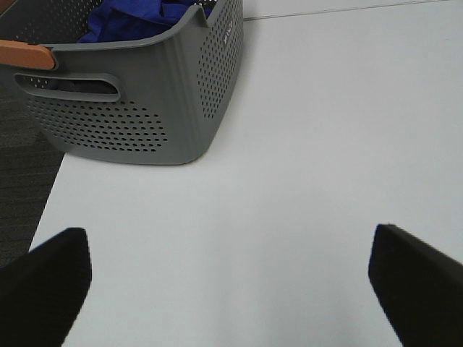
[request] Is the target, the grey basket at (131, 108), left or right of where the fingers are?
[reply] left
[request] Is the grey basket at (131, 108) beyond where the jaws end up after a 570 millimeters advance along their pointing direction?
[reply] no
